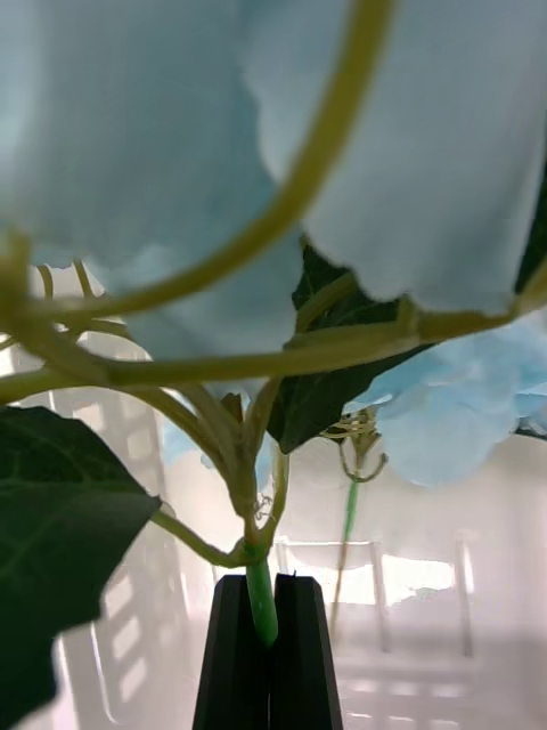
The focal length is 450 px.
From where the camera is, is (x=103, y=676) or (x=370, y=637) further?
(x=370, y=637)

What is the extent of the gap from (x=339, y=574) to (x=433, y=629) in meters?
0.06

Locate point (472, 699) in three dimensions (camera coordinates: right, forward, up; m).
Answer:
(0.122, 0.268, -0.203)

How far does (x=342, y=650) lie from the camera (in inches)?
11.25

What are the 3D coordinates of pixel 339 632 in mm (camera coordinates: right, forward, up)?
(44, 285, -172)

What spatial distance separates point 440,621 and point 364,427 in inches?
5.21

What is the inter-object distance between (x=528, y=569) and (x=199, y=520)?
200 mm

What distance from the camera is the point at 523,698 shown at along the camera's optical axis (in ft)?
0.86

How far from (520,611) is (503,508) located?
0.06 metres

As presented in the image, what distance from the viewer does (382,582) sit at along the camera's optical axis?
275 millimetres

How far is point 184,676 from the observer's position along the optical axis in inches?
11.83

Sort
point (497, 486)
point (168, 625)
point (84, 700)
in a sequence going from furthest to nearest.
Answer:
point (168, 625)
point (497, 486)
point (84, 700)

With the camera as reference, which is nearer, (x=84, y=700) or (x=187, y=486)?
(x=84, y=700)

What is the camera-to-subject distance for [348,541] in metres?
0.28

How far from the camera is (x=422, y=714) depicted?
27.0 centimetres

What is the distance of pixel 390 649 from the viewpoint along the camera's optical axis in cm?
27.8

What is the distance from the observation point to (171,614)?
292mm

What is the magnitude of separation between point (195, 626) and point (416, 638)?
0.482 ft

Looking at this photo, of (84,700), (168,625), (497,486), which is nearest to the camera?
(84,700)

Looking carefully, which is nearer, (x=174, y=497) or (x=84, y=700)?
(x=84, y=700)

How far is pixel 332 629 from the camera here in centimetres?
28.6

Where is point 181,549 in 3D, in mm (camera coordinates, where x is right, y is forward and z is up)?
(-61, 302, -125)

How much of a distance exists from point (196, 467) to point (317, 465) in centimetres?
8.0
